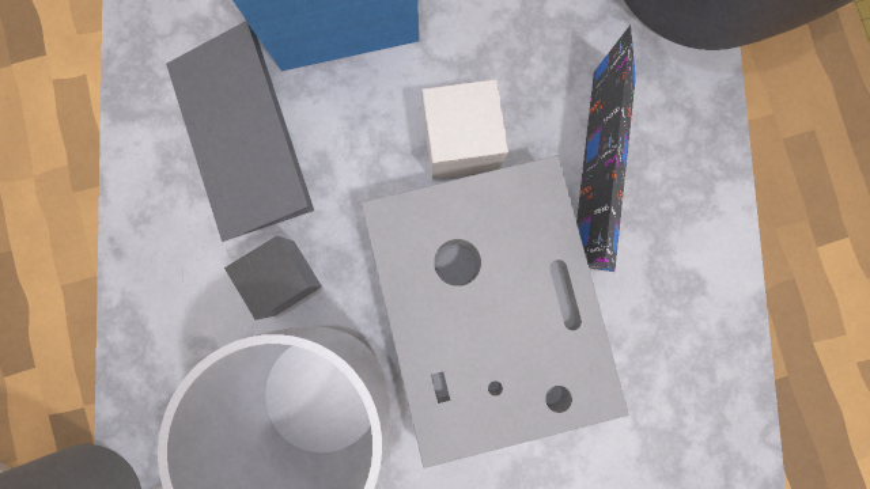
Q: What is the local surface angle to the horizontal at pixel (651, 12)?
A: 75°
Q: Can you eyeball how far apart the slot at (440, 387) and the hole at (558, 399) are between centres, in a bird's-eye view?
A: 6.7 cm
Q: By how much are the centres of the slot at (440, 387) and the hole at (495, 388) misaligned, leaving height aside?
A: 3.1 cm
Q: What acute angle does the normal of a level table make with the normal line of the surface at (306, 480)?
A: 84°
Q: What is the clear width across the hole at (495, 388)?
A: 0.8 cm
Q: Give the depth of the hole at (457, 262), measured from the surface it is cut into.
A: 3.6 cm
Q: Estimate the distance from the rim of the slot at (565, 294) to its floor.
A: 1.2 cm
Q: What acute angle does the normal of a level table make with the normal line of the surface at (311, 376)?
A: 0°
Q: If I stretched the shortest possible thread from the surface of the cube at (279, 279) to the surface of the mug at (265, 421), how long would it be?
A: 1.4 cm
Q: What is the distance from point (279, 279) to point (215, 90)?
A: 13.9 cm
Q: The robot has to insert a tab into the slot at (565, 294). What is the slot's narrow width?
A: 1.0 cm
